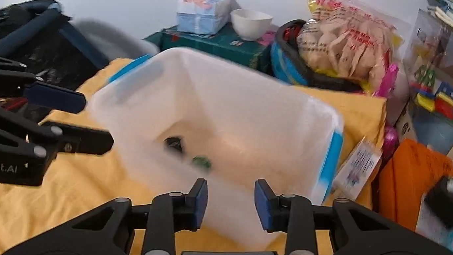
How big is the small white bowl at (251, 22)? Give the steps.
True span ≈ 9.6 cm
Edge pixels: (231, 23), (271, 27)
Span in pixels = √((271 - 231)² + (27 - 23)²) = 40 px
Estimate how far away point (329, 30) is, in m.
0.471
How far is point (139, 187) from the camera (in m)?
0.335
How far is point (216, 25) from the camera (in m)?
0.570
